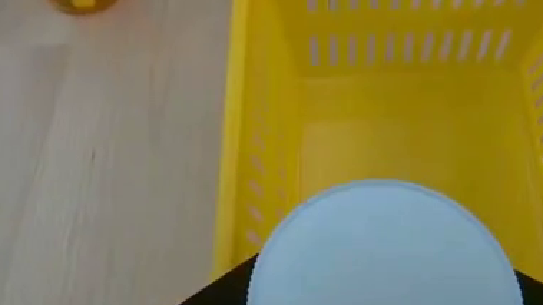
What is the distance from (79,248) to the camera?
0.168 m

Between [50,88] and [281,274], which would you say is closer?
[281,274]

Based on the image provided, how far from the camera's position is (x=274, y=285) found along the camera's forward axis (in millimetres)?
73

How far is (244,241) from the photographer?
11.3 centimetres

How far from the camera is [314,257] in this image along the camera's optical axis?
74mm

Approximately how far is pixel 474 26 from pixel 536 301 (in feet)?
0.374

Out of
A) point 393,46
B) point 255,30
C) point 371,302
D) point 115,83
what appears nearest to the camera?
point 371,302

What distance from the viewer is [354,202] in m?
0.076

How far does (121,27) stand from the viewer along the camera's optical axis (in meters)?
0.207

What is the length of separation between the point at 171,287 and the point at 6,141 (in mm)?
91

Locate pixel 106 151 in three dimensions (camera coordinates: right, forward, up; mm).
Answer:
(-62, 183, 0)

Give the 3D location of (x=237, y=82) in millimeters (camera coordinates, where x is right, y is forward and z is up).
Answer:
(-9, 123, 18)

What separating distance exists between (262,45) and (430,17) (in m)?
0.060

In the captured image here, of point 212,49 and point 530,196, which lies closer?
point 530,196

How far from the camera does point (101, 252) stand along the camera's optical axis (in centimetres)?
16.6

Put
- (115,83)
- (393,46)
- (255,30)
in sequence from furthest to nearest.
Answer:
(115,83)
(393,46)
(255,30)

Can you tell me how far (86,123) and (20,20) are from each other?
0.063m

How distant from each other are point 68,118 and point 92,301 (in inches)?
2.90

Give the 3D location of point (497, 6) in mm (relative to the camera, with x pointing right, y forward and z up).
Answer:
(75, 152, 49)

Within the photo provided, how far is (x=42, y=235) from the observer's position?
0.171m

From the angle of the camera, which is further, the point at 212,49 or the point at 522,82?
the point at 212,49

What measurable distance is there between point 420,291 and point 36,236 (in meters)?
0.148

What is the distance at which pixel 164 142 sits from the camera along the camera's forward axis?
0.596ft
